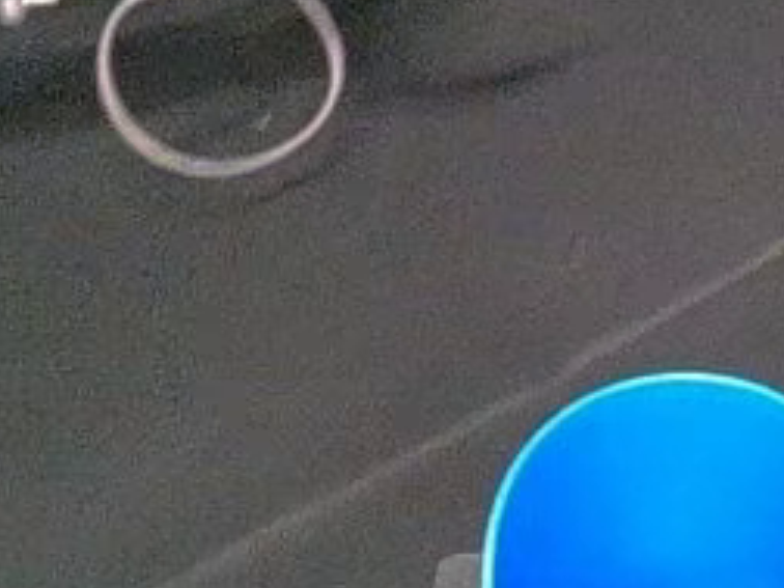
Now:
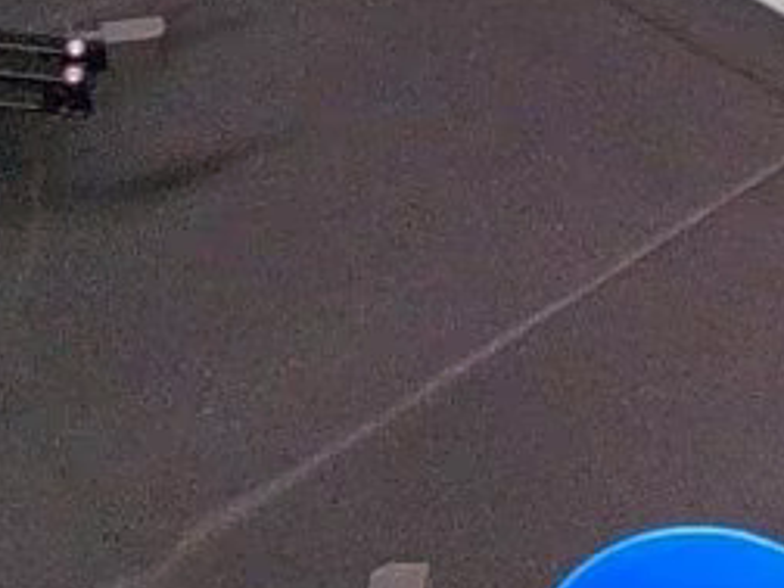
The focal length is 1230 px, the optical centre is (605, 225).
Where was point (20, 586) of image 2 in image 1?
[432, 386]
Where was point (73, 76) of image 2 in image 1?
out of view
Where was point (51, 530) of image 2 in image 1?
[451, 345]
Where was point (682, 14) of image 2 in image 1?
out of view
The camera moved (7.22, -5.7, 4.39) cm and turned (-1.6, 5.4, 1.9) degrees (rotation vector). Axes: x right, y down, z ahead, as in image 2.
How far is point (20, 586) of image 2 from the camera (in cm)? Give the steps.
Match in image 1: (432, 386)
Lens distortion: small
Corrected for the turn = (432, 386) rotated by (1.6, -5.4, -1.9) degrees = (318, 361)
Shift in x = 318 - 20 = 298 px
Pixels from centre = 318 - 605 = -287 px
Depth = (focal length * move right - pixels from centre * move ahead) / shift = (1230 * 7.22 - (-287) * 4.39) / 298 = (8880.6 - (-1259.93)) / 298 = 10140.53 / 298 = 34.0 cm
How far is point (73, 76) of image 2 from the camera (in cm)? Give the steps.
Match in image 1: out of view, so can't triangulate
Depth ~ 36.3 cm
